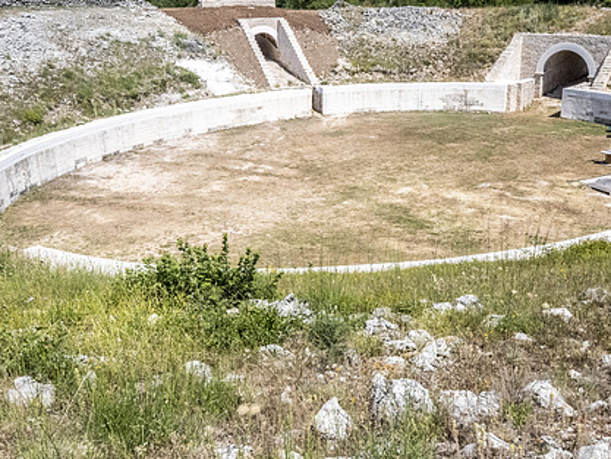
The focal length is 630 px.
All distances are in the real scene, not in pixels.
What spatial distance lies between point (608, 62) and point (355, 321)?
26785 mm

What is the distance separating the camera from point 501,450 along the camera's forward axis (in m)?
3.86

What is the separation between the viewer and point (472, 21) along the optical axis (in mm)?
33778

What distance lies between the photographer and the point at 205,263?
7702 millimetres

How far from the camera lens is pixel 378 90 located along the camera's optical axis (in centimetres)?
2863

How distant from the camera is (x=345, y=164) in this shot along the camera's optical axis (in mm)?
20913

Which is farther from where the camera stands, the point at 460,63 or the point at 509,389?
the point at 460,63

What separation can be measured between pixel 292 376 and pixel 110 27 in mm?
26292

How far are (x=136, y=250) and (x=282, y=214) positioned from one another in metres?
3.88

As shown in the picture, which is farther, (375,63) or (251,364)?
(375,63)

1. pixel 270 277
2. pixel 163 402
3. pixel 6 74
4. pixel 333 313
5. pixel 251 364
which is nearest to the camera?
pixel 163 402

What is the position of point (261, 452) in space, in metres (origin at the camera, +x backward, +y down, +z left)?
(-4.02, 1.39, 0.27)

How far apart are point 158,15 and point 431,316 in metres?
27.5

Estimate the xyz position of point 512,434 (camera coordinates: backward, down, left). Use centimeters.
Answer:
(-401, 132, -133)

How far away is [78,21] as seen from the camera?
2760cm

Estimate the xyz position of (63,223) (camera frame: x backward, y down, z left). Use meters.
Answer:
(-16.33, -0.16, 6.04)

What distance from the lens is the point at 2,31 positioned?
25006mm

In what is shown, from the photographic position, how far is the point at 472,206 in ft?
54.3

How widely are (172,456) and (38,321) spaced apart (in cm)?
298

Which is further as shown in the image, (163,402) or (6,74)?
(6,74)

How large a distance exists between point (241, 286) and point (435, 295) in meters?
2.38

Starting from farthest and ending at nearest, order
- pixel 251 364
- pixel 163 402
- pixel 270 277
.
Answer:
pixel 270 277
pixel 251 364
pixel 163 402

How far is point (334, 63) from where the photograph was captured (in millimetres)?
31766
